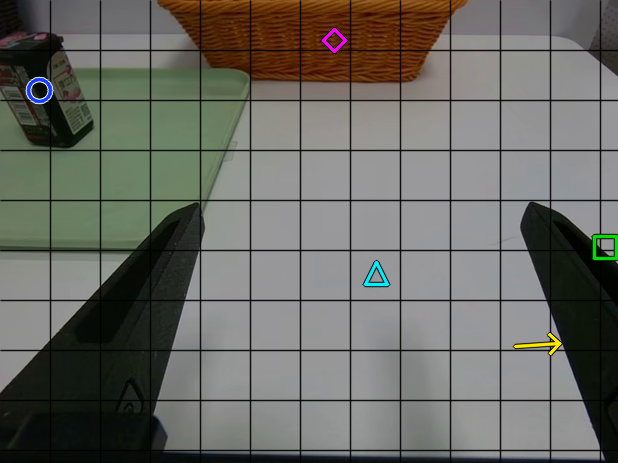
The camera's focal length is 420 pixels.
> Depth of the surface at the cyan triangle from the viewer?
24.7 centimetres.
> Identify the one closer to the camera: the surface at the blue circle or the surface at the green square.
The surface at the green square.
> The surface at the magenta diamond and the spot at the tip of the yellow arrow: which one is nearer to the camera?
The spot at the tip of the yellow arrow.
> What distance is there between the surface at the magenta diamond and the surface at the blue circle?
25.7 centimetres.
